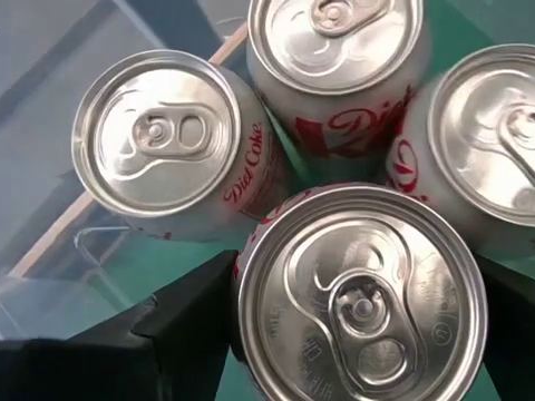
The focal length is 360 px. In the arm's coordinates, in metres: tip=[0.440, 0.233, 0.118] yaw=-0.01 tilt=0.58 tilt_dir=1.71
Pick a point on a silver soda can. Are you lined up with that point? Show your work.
Silver soda can: pixel (182, 165)
Where the gripper would land: (350, 266)
Error right in the picture ≈ -0.048 m
Error up in the picture ≈ 0.029 m
Picture right, in the arm's axes = (cos(yaw), sin(yaw)) = (cos(-0.01), sin(-0.01)) = (1.000, -0.010)
Picture up, in the arm's axes = (-sin(yaw), cos(yaw)) = (0.010, 1.000)
Move = error right × picture right + error up × picture up = -0.048 × (1.000, -0.010) + 0.029 × (0.010, 1.000) = (-0.048, 0.029) m
New position = tip + move = (0.440, 0.233) + (-0.048, 0.029) = (0.392, 0.262) m
Distance to move = √((-0.048)² + 0.029²) = 0.056 m
Lined up (within 0.02 m)? 0.056 ≥ 0.02, so no
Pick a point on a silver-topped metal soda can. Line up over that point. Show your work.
Silver-topped metal soda can: pixel (362, 306)
Where the gripper would land: (350, 266)
Error right in the picture ≈ 0.003 m
Error up in the picture ≈ -0.011 m
Picture right, in the arm's axes = (cos(yaw), sin(yaw)) = (cos(-0.01), sin(-0.01)) = (1.000, -0.010)
Picture up, in the arm's axes = (-sin(yaw), cos(yaw)) = (0.010, 1.000)
Move = error right × picture right + error up × picture up = 0.003 × (1.000, -0.010) + (-0.011) × (0.010, 1.000) = (0.003, -0.011) m
New position = tip + move = (0.440, 0.233) + (0.003, -0.011) = (0.443, 0.222) m
Distance to move = √(0.003² + (-0.011)²) = 0.011 m
Lined up before moving (within 0.02 m)? 0.011 < 0.02, so yes
